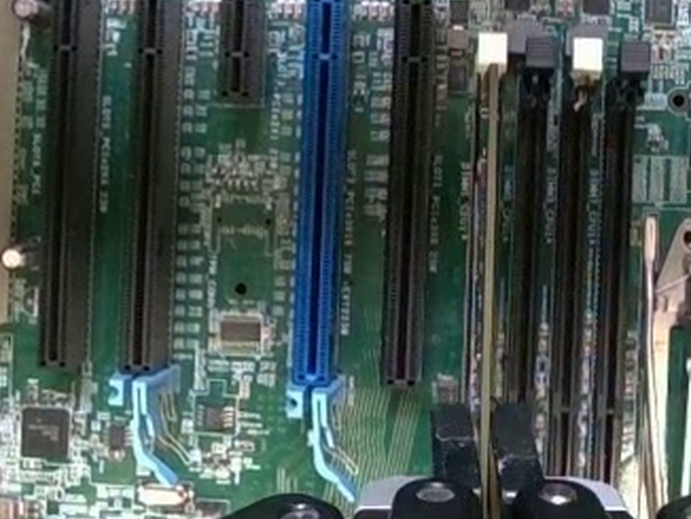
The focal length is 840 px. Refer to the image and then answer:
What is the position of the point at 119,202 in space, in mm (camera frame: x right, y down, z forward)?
(-54, -14, 206)

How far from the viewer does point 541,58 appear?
0.175 m

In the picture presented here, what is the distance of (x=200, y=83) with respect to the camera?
0.203 m

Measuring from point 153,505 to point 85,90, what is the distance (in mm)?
102

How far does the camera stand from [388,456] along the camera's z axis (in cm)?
20.3

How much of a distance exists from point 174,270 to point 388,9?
0.267 ft

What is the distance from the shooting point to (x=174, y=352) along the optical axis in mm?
208

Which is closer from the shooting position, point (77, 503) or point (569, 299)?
point (569, 299)

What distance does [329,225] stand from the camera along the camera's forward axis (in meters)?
0.194

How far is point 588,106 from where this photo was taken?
0.610ft

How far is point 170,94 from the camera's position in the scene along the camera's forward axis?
200 millimetres

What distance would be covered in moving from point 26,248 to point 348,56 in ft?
0.293

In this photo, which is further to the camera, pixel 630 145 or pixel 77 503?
pixel 77 503

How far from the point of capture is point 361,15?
19.7 cm

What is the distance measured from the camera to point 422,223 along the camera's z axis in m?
0.195

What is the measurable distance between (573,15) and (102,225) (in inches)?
4.87

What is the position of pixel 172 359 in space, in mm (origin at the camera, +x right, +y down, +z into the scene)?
(-41, 24, 208)

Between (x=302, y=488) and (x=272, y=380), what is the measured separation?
2.7cm

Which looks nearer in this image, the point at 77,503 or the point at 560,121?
the point at 560,121

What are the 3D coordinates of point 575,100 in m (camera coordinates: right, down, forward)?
(0.053, -0.036, 0.186)

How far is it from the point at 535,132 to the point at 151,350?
10.2 centimetres
